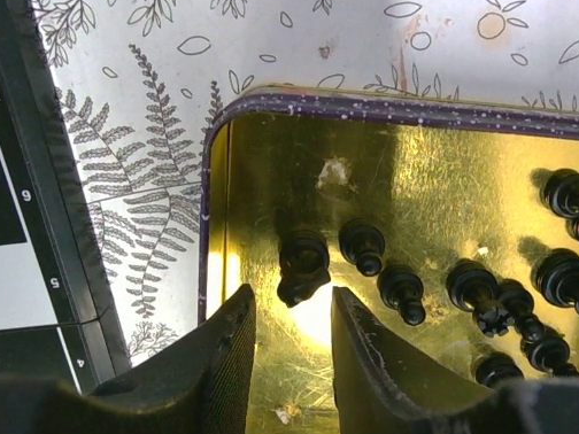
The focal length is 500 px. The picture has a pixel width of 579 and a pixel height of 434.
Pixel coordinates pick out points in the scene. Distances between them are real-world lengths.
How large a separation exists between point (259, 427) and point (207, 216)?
0.409 feet

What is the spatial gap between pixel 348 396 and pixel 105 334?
118mm

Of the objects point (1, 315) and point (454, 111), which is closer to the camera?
point (454, 111)

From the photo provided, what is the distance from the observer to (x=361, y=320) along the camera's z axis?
4.30 inches

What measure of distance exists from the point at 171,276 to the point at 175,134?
0.054 meters

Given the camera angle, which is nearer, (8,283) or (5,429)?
(5,429)

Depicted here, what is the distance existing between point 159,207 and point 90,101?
4.2 cm

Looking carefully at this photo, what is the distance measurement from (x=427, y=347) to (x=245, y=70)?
0.124 meters

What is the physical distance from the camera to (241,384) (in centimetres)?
10.9

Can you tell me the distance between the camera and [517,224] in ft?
0.574

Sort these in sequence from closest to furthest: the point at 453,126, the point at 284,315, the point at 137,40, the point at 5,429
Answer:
the point at 5,429 < the point at 453,126 < the point at 137,40 < the point at 284,315

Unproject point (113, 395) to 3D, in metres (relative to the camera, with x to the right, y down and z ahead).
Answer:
(-0.025, 0.025, 0.068)

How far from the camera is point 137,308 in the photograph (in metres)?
0.193

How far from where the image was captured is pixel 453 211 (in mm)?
174

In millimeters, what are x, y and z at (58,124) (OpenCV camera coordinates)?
(-77, -31, 166)

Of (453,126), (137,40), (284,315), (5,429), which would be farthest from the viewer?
(284,315)

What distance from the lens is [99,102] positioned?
168 mm

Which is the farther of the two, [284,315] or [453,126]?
[284,315]

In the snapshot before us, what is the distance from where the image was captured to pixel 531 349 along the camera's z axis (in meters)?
0.186

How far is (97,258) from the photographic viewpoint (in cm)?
18.6

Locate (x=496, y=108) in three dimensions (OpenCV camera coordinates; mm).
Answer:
(69, -36, 165)

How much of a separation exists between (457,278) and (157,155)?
0.375 feet

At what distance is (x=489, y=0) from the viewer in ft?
0.511
